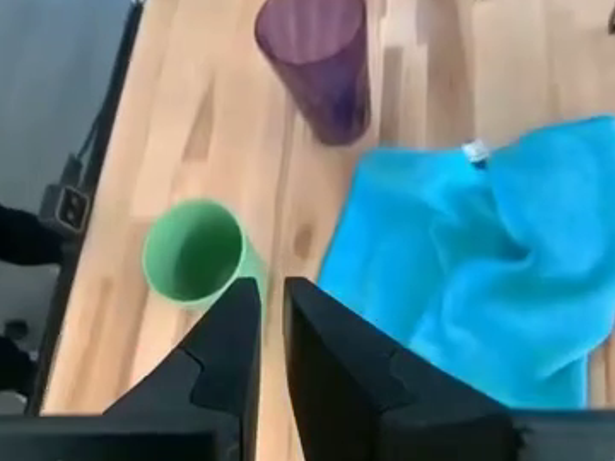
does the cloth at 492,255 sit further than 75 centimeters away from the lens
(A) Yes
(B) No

(B) No

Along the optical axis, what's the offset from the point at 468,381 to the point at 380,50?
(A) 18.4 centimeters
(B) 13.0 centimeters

(B) 13.0 centimeters

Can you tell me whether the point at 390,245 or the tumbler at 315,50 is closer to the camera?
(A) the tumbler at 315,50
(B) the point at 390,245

(A) the tumbler at 315,50

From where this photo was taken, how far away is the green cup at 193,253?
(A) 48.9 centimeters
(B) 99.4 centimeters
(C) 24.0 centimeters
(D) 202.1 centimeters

(A) 48.9 centimeters

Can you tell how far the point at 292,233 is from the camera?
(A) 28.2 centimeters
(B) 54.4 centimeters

(B) 54.4 centimeters

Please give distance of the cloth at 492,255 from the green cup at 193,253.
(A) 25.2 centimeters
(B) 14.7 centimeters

(A) 25.2 centimeters

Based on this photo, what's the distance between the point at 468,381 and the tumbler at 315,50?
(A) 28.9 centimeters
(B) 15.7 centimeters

(A) 28.9 centimeters

